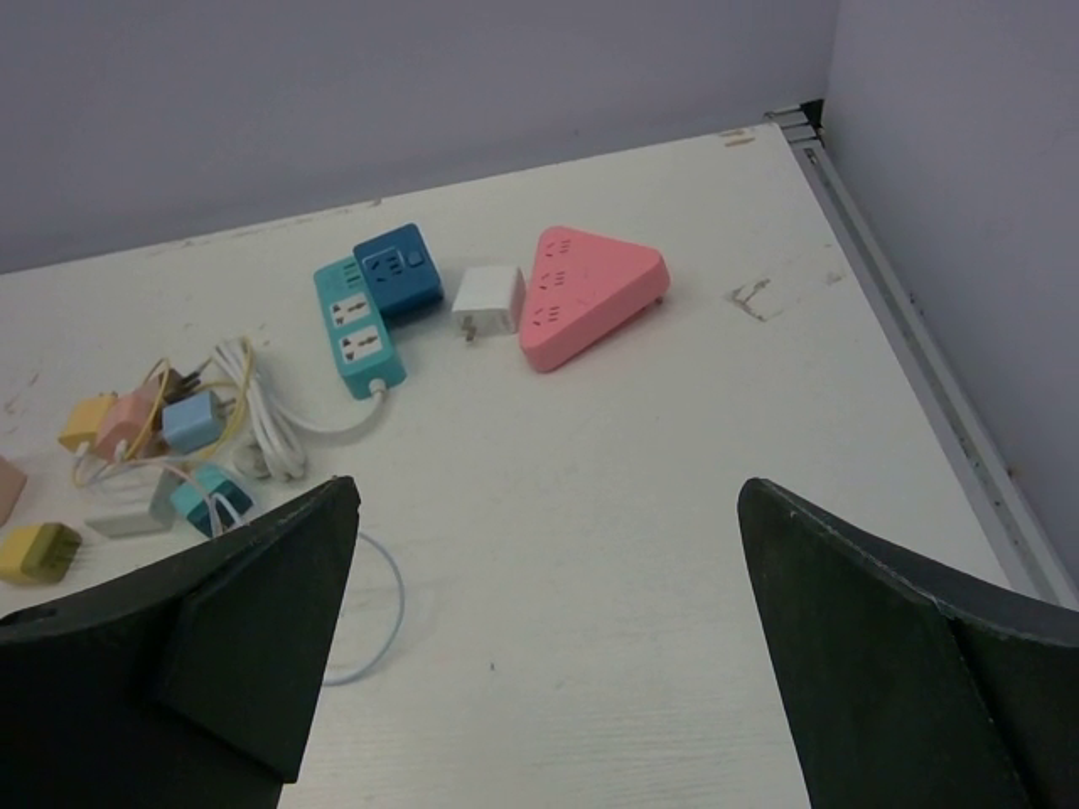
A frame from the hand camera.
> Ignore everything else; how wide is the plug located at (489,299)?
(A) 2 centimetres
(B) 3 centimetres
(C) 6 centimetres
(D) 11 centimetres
C
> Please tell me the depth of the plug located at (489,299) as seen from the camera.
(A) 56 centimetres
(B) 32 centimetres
A
